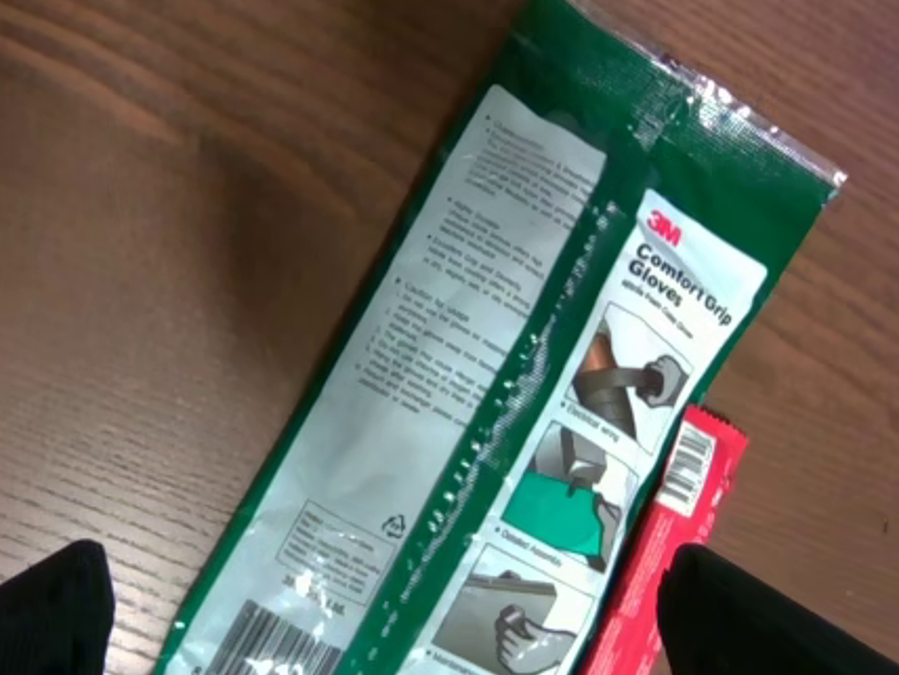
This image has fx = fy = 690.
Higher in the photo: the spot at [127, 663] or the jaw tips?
In the photo, the jaw tips appear higher than the spot at [127, 663].
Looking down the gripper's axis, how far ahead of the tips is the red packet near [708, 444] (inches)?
Along where the gripper points, the separation between its tips and the red packet near [708, 444] is 5.7 inches.
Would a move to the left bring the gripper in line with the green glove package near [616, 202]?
No.
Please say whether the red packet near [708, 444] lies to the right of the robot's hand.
Yes.
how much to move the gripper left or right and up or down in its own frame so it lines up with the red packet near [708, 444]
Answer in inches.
The alignment correction needed for the red packet near [708, 444] in the end effector's frame is 5.0 inches to the right and 3.1 inches down.
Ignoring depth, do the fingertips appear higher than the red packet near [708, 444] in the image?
No.
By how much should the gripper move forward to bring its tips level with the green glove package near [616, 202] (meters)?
The forward distance from the fingertips along the gripper's axis to the green glove package near [616, 202] is 0.172 meters.
